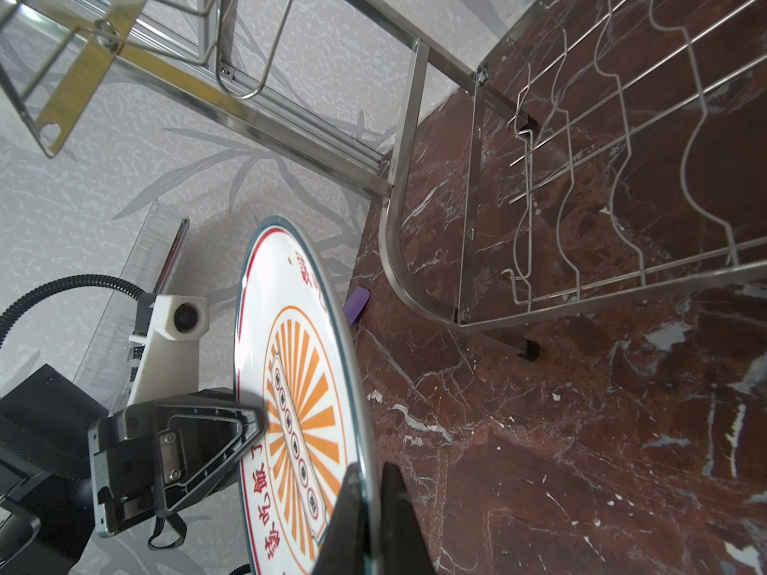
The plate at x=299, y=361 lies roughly 6.8cm from the fingertips.
